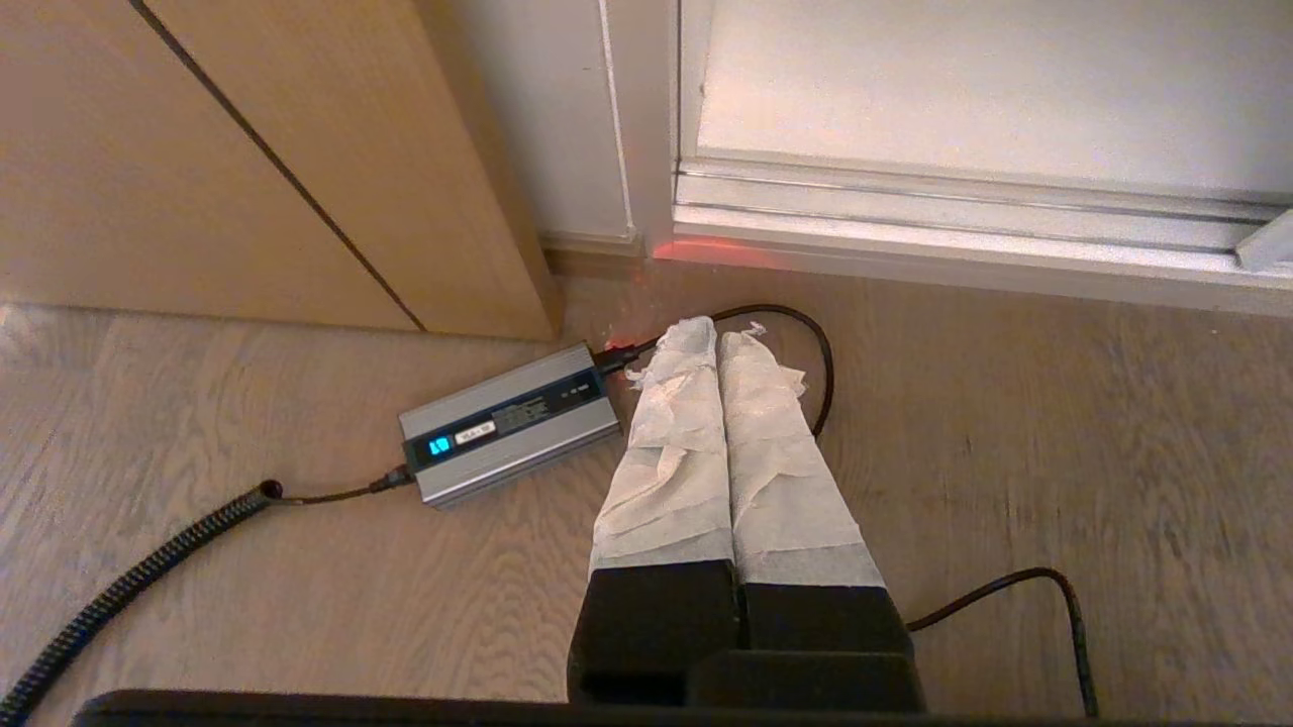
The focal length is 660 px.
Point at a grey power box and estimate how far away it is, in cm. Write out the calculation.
Position in the image: (482, 435)
Endpoints: (408, 466), (604, 388)
Span in the image = √((604 − 408)² + (466 − 388)²) = 211 px
Actual span ≈ 22.2 cm
Depth = focal length × actual span / span in the image = 660 × 22.2 / 211 = 69.4 cm
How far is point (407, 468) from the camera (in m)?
0.694
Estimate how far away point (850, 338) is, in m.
0.783
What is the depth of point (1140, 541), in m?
0.691
